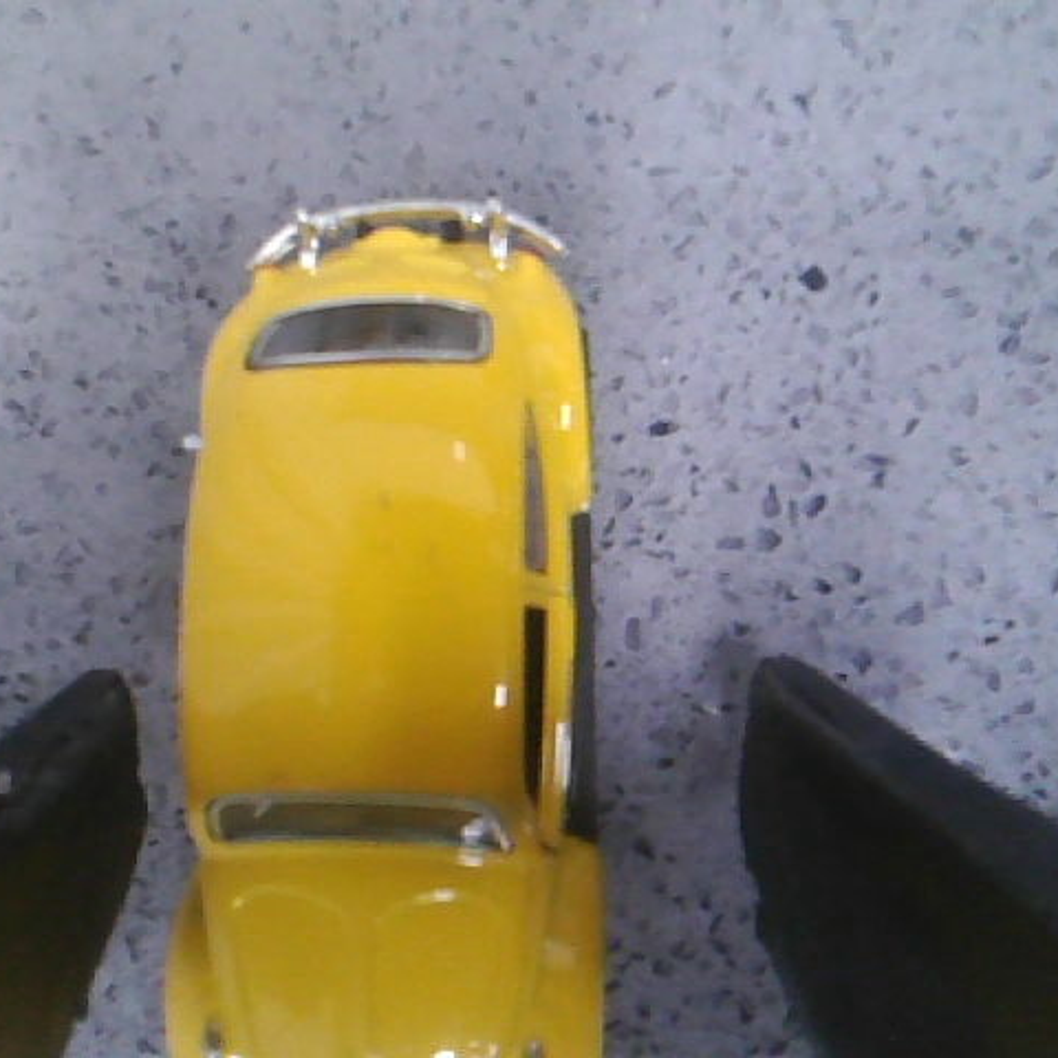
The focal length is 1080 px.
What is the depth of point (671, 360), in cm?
14.2
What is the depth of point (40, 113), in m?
0.161
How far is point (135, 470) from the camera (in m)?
0.149
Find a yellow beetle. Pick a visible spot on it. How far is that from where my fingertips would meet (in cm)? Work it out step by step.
Where the fingertips would meet: pixel (427, 793), depth ≈ 11.6 cm
Yellow beetle: pixel (393, 902), depth ≈ 10.3 cm
Forward = object depth − fingertip depth = 10.3 − 11.6 = -1.3 cm
Right of the fingertips ≈ -0.3 cm
Down from the fingertips ≈ 0.6 cm
Distance = √(forward² + right² + down²) = √((-1.3)² + (-0.3)² + 0.6²) = 1.5 cm
